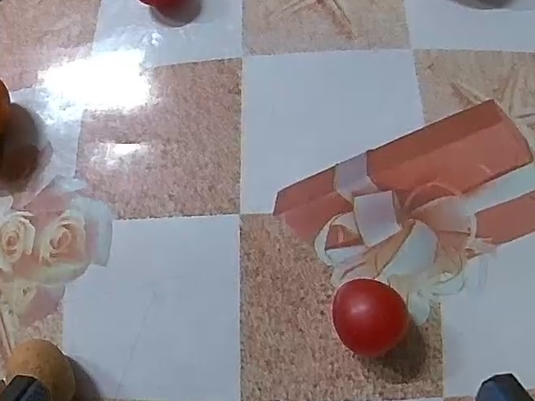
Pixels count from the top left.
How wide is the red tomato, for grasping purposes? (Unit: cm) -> It's about 2.2 cm across.
